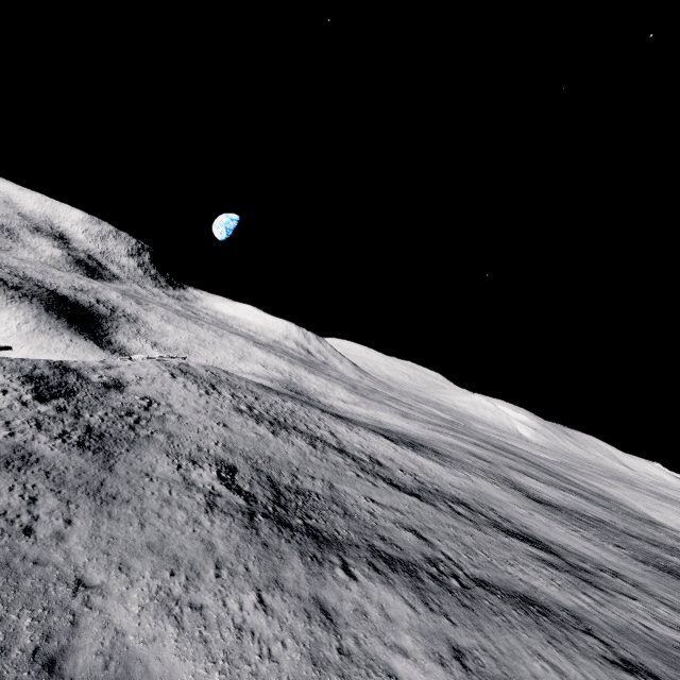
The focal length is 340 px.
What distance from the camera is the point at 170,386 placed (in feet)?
105

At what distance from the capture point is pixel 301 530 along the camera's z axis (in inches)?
585

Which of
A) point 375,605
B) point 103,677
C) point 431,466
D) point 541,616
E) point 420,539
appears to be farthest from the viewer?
point 431,466

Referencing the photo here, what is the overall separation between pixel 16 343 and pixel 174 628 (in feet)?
295

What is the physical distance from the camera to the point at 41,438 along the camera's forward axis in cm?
1534

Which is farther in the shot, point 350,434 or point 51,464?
point 350,434

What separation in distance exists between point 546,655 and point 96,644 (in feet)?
46.3

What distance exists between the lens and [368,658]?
9250mm

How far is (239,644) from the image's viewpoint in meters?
8.28

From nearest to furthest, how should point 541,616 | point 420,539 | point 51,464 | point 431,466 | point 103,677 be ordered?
1. point 103,677
2. point 51,464
3. point 541,616
4. point 420,539
5. point 431,466

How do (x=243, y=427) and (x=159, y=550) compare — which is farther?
(x=243, y=427)

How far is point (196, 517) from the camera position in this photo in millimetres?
13156

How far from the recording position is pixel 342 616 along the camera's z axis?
10461 millimetres

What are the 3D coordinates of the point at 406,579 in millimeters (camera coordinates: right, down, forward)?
(2689, 9700, 13766)

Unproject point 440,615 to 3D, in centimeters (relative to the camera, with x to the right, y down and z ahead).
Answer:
(359, 986, 1216)

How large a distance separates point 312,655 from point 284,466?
46.8 ft

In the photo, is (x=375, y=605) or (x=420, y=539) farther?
(x=420, y=539)

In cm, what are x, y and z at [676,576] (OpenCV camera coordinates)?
(2959, 2081, 2992)

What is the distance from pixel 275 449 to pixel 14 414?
14.9m

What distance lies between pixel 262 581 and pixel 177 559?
107 inches

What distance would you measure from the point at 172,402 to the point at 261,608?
21.3 m

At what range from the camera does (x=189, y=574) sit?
1000 centimetres

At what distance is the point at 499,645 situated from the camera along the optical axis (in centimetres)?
1162
